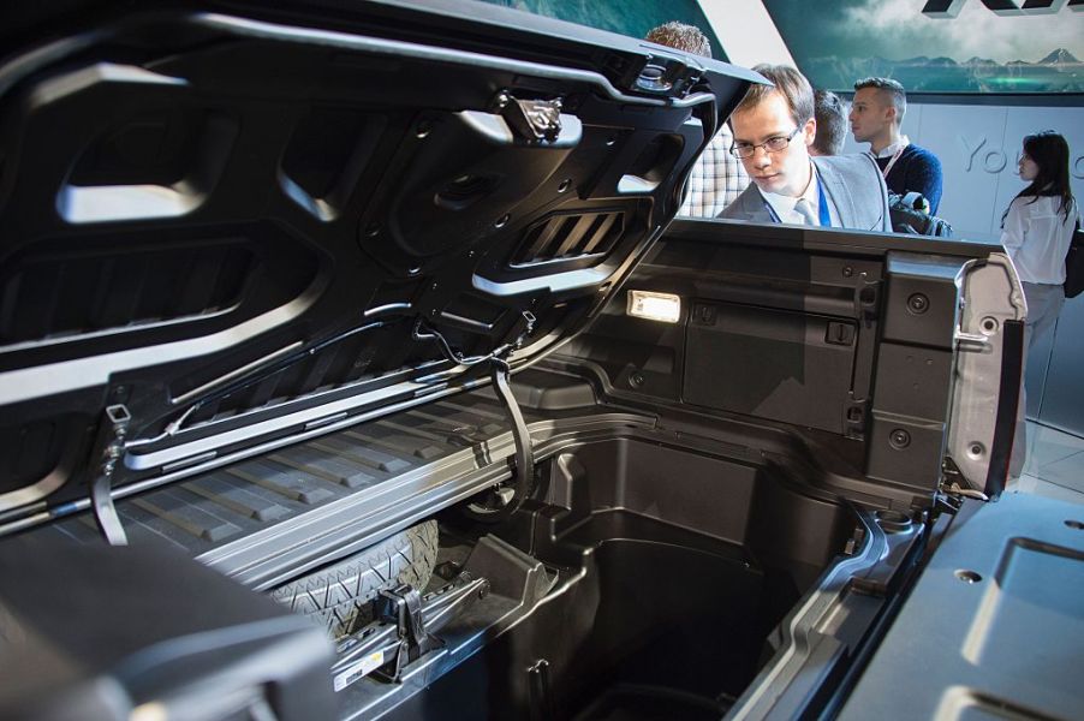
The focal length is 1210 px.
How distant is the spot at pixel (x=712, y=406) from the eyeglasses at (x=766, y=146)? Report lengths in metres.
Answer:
Best guess: 0.537 metres.
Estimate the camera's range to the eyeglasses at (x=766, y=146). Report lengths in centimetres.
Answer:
It's 212.0 centimetres away.
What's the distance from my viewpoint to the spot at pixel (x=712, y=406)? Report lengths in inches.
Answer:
The spot at pixel (x=712, y=406) sits about 72.9 inches away.
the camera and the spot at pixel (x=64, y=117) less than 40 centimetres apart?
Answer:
No.
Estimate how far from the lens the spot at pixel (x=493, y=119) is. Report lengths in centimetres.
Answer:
It's roughly 129.3 centimetres from the lens.
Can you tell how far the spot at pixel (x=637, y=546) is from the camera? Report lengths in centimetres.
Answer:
I'd say 184.8 centimetres.
